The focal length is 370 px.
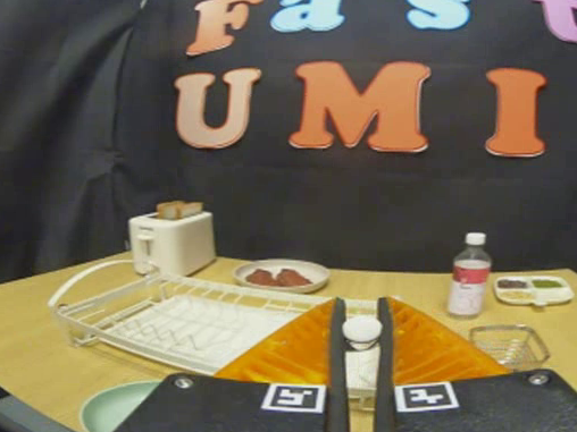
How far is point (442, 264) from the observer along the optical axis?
81.4 cm

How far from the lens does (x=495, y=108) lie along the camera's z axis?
0.73 metres

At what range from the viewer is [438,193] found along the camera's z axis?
80.1 centimetres

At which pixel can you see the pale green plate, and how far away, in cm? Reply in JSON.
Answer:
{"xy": [114, 408], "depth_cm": 27.6}

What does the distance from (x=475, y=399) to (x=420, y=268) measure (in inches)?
32.12

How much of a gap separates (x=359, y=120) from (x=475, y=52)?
353mm

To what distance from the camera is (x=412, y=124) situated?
2.633 ft

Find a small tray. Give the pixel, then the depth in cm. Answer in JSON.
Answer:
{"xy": [533, 290], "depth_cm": 61.0}

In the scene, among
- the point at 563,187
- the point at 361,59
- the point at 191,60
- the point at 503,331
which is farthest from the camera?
the point at 191,60

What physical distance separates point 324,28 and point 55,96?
797 mm

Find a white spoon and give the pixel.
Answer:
(361,335)

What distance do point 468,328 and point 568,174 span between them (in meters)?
0.52

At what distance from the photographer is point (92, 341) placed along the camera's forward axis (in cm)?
42.2

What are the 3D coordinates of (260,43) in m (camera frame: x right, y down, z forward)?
(-0.092, -0.531, 0.910)

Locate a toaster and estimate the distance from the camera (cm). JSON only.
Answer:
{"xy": [172, 240], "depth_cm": 71.3}

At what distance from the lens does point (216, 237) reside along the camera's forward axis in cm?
100.5

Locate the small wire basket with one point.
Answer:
(509, 344)

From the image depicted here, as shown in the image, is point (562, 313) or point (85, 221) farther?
point (85, 221)

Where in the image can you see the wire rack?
[159, 312]

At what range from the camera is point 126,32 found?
1040mm

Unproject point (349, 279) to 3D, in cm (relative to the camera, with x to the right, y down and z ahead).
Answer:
(13.0, 16.3, 80.7)

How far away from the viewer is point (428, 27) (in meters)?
0.76
